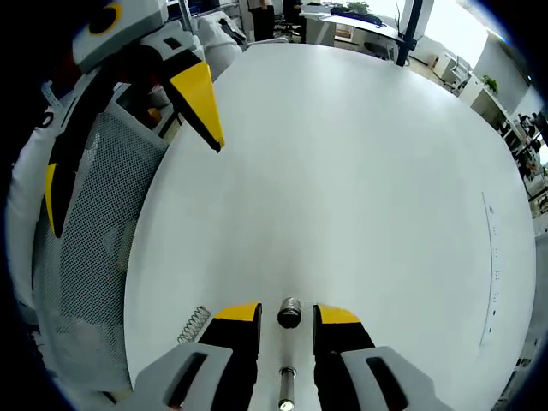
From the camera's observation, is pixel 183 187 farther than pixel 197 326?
Yes

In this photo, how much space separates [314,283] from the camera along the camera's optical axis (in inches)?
6.46

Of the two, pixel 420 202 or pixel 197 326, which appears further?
pixel 420 202

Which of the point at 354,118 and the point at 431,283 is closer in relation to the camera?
the point at 431,283

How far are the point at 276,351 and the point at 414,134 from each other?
36.3 cm

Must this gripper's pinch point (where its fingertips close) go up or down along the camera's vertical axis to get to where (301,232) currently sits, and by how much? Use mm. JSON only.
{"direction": "up", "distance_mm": 49}

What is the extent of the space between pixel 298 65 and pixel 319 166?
11.34 inches

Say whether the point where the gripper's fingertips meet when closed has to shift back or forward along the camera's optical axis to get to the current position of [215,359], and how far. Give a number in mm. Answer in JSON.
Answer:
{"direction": "back", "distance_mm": 74}

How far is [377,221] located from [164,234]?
0.245 metres

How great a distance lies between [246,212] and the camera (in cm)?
18.9

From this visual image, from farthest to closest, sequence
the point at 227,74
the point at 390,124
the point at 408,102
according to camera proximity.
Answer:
the point at 227,74
the point at 408,102
the point at 390,124

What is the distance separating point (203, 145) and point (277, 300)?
0.714ft

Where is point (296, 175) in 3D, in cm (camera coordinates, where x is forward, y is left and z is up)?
(20.0, -1.7, 5.0)

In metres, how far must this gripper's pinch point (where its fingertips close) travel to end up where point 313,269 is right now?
0.052

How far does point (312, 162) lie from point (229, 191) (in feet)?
0.334

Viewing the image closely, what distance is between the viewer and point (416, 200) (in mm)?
185

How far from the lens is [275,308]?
158mm

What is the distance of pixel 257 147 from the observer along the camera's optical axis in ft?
0.704

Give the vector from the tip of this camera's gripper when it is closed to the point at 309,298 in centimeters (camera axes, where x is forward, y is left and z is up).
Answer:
(3.4, -2.2, -1.3)

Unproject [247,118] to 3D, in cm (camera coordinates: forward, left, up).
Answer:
(23.4, 5.0, 14.8)

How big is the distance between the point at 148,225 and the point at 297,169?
0.202 metres

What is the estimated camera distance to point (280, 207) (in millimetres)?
189

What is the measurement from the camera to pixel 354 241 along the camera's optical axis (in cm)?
17.5

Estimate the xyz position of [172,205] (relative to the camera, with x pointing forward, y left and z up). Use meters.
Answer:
(0.196, 0.136, 0.017)

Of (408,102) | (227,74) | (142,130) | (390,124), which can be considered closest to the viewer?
(142,130)

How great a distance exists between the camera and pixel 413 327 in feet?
0.457

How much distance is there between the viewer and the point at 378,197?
188mm
